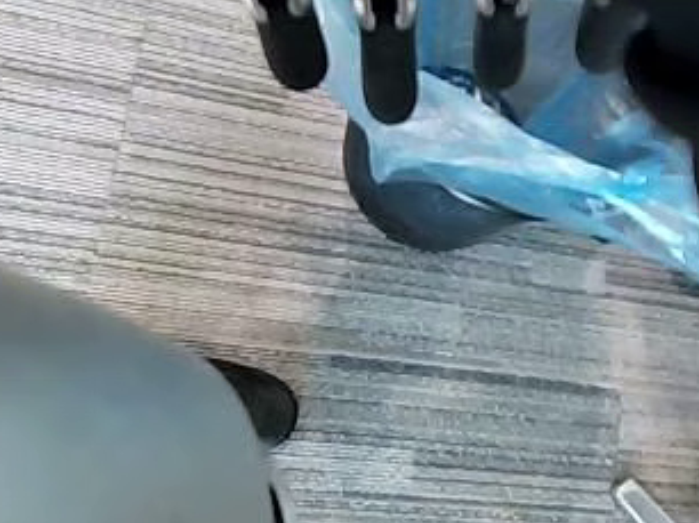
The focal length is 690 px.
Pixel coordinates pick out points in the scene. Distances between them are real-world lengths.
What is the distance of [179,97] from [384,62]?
1.555ft

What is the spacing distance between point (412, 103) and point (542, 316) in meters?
0.479

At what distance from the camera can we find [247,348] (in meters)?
0.579

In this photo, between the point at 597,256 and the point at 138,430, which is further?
the point at 597,256

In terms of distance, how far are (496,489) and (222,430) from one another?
48.0 centimetres

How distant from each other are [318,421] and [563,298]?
0.246 meters

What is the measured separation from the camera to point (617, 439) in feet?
1.996

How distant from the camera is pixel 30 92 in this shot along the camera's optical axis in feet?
1.935

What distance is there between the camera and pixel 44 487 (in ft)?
0.382

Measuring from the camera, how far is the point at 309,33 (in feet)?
0.529

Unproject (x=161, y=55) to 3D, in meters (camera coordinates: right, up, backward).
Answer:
(-0.155, 0.174, -0.608)

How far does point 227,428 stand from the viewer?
0.542 ft

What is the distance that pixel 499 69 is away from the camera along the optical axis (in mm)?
172

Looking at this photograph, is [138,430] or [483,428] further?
[483,428]

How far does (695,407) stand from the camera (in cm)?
62.3

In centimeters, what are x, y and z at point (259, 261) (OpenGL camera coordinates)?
(-7.2, 0.1, -59.1)
